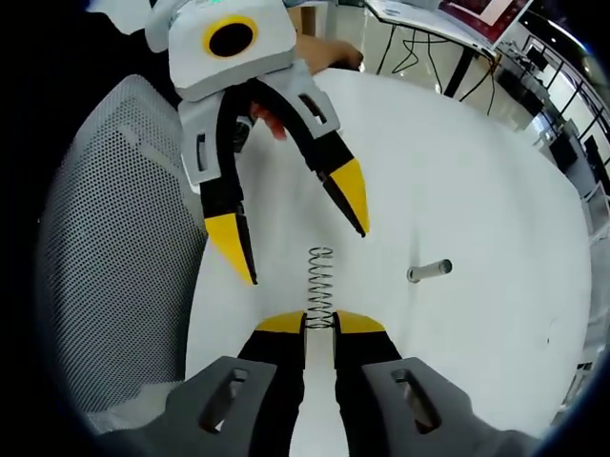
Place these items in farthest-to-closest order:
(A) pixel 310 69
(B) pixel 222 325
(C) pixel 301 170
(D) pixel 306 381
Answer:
(A) pixel 310 69 → (C) pixel 301 170 → (B) pixel 222 325 → (D) pixel 306 381

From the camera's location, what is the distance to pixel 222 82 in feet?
0.294

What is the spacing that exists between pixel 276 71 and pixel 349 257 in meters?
0.167

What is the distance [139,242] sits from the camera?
0.141 m

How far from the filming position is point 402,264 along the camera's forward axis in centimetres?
18.4

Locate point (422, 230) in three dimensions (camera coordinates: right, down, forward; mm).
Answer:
(119, 6, 195)

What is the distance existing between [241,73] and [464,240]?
0.874ft

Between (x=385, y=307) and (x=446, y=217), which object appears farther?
(x=446, y=217)

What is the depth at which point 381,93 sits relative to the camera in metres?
0.281

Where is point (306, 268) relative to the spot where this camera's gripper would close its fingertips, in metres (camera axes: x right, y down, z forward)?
(-0.010, -0.022, 0.061)

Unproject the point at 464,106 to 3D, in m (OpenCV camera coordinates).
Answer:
(0.329, -0.259, 0.285)

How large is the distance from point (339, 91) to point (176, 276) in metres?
0.356

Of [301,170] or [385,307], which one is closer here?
[385,307]

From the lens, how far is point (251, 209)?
209mm

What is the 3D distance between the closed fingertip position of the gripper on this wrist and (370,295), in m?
0.070

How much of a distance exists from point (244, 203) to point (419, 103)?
0.336 m

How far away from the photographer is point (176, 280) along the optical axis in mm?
185

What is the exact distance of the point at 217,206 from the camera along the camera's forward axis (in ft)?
0.351

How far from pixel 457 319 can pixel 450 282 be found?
0.044 meters

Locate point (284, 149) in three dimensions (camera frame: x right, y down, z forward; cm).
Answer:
(-3.5, -9.5, 23.8)

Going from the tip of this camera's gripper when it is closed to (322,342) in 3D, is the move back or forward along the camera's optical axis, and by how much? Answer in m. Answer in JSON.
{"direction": "forward", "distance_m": 0.035}

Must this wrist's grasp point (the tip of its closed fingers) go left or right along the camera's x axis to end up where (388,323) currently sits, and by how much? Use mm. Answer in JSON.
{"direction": "right", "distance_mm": 67}

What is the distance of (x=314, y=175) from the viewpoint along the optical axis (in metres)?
0.222

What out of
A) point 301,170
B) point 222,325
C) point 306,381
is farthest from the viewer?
point 301,170

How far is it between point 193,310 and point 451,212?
313 mm

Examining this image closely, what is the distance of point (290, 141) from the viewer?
242 millimetres
